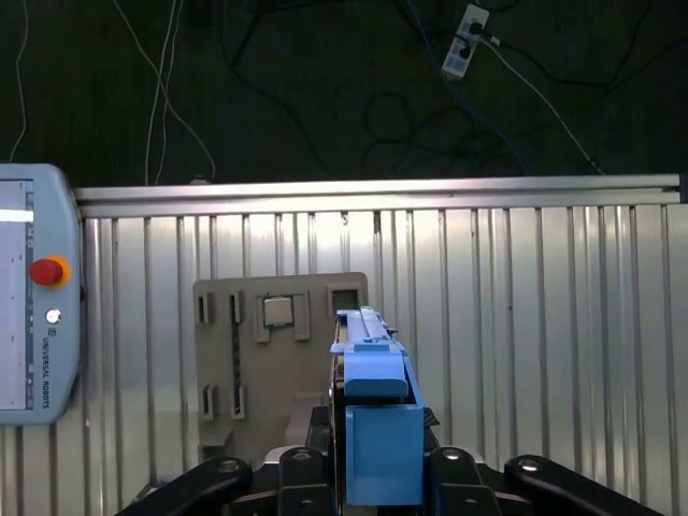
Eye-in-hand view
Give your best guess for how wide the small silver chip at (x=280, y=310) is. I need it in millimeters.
34 millimeters.

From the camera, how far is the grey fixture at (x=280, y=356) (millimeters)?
507 millimeters.

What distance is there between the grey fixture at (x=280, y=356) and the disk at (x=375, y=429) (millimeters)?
407 millimeters.

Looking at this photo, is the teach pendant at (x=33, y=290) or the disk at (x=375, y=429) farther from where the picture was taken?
The teach pendant.

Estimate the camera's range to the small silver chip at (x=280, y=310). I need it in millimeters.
500 millimeters.

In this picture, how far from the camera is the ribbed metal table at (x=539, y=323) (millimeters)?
525 millimeters.

